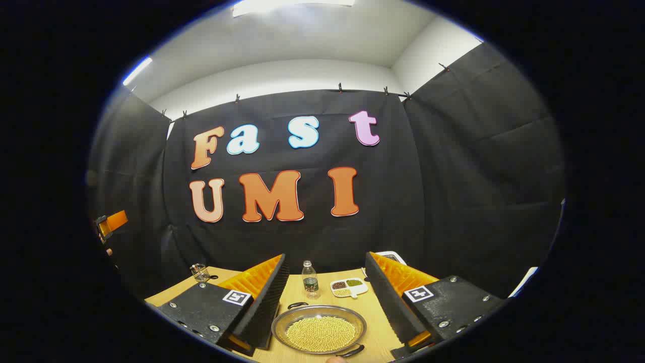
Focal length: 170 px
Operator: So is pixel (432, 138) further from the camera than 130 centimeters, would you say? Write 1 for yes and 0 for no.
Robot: 0
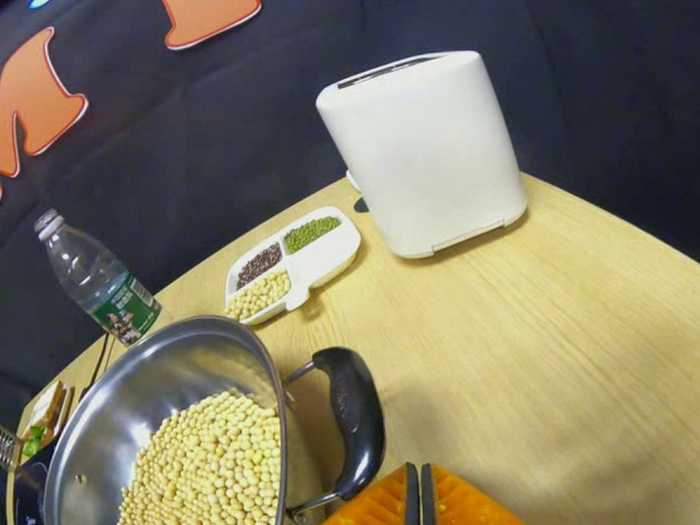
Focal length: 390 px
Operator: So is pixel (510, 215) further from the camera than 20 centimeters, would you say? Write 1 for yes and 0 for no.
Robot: 1
